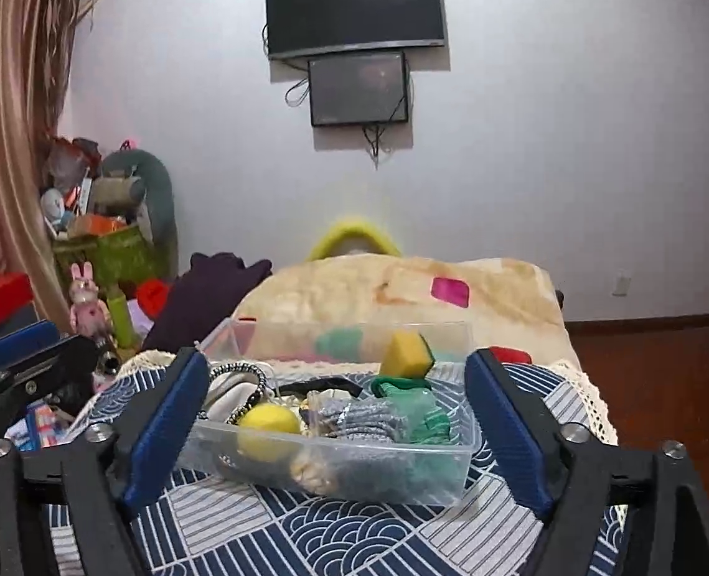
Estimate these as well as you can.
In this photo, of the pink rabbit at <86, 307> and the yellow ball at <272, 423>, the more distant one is the pink rabbit.
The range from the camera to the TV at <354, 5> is 1.2 m.
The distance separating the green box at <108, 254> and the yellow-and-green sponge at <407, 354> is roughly 1.5 m.
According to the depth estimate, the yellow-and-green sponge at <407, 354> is 0.3 m from the camera.
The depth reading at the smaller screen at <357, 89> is 1.4 m.
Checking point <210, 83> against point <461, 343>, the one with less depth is point <461, 343>.
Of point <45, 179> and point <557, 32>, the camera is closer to point <557, 32>.
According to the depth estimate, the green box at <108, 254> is 1.4 m from the camera.
